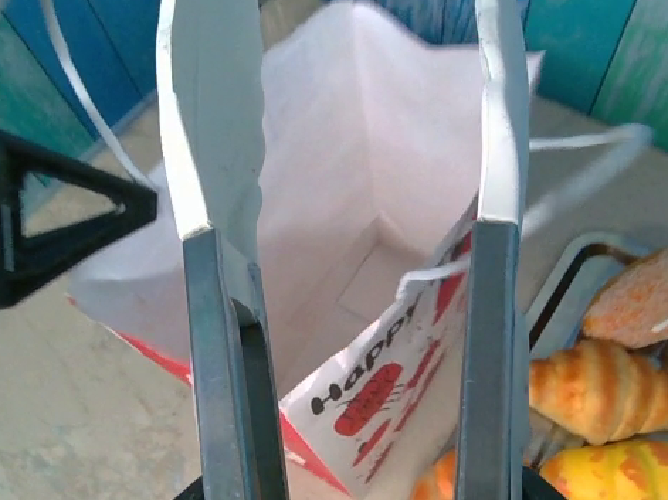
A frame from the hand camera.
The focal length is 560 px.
Q: Which direction of camera yaw, right or left, would bring the croissant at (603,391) closer to the middle of the image?
a) left b) right
A: b
Q: To get the croissant out of the picture by the shortest sideways route, do I slide it right or left?
a) left b) right
A: b
